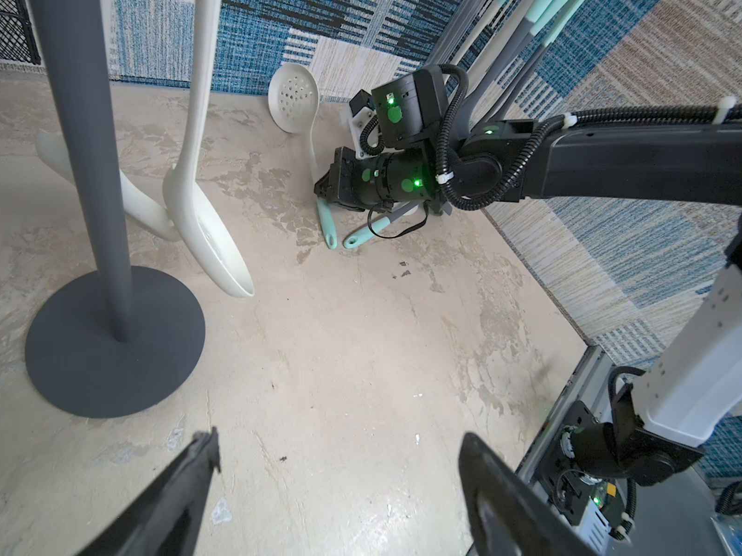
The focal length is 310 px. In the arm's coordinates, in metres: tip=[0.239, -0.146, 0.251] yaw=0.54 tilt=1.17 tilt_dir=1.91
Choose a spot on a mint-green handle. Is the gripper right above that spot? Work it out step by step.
Mint-green handle: pixel (327, 232)
Where the gripper would land: (223, 497)
Error right in the image ≈ 0.083 m
Error up in the image ≈ 0.313 m
Image right, in the arm's axes = (cos(yaw), sin(yaw)) = (cos(0.54), sin(0.54)) = (0.858, 0.514)
Image up, in the arm's axes = (-sin(yaw), cos(yaw)) = (-0.514, 0.858)
Move = error right · image right + error up · image up = 0.083 · (0.858, 0.514) + 0.313 · (-0.514, 0.858) = (-0.090, 0.311) m
Target = tip + move = (0.239, -0.146) + (-0.090, 0.311) = (0.149, 0.165) m
Length of the move = √((-0.090)² + 0.311²) = 0.324 m
Lined up (within 0.02 m)? 0.324 ≥ 0.02, so no
